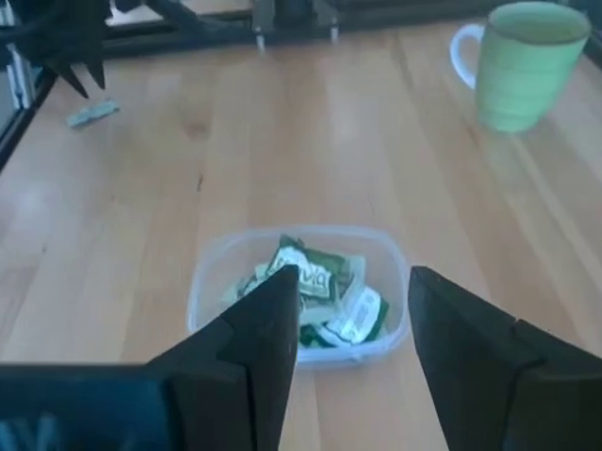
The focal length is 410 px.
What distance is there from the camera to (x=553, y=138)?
0.408m

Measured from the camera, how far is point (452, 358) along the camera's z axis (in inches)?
3.16

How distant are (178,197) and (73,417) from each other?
0.386 meters

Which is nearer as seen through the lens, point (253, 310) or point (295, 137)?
point (253, 310)

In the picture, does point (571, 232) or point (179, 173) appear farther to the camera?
point (179, 173)

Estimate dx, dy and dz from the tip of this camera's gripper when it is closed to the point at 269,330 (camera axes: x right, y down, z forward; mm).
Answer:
(-20, 0, -37)

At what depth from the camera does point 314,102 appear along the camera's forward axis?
488 millimetres

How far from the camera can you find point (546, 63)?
34.6 centimetres

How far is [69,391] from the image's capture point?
0.035 m

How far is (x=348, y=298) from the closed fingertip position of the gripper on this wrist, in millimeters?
176

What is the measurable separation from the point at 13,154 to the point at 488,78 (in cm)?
52.4

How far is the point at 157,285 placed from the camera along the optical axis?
0.340m

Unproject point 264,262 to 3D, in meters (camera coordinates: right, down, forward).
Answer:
(-0.029, 0.029, 0.325)

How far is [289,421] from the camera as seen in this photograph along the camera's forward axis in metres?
0.260

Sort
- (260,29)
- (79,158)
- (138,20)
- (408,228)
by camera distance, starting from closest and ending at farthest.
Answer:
1. (408,228)
2. (79,158)
3. (260,29)
4. (138,20)

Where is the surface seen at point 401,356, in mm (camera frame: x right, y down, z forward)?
(70, 91, 280)

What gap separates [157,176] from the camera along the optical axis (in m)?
0.428

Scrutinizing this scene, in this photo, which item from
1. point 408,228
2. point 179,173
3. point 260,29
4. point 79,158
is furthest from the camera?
point 260,29

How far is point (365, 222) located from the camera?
361mm

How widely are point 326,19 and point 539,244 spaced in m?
0.434

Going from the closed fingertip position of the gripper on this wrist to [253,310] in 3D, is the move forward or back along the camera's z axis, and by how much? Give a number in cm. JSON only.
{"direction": "back", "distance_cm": 3.0}

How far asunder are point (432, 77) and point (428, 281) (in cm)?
47.1

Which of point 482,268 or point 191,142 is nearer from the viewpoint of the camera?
point 482,268

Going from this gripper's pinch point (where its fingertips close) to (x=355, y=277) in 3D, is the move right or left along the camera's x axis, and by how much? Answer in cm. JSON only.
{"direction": "right", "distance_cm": 2.5}

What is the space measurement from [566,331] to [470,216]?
118 millimetres

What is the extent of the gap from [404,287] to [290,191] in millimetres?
163

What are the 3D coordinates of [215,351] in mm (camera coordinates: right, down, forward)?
(-13, 20, 64)
